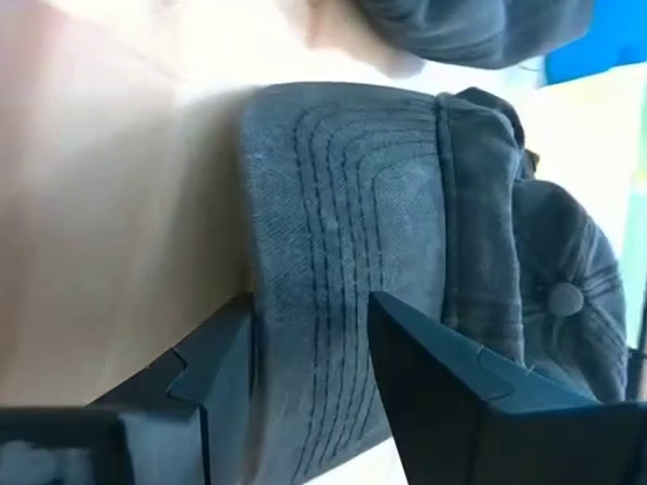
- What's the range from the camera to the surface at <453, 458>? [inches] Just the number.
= 2.7
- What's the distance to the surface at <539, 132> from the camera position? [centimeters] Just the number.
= 35.1
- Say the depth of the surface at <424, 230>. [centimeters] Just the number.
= 13.4
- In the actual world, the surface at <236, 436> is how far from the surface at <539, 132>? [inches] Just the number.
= 13.6
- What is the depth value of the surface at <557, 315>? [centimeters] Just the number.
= 20.2
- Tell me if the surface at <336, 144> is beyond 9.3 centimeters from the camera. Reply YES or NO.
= YES
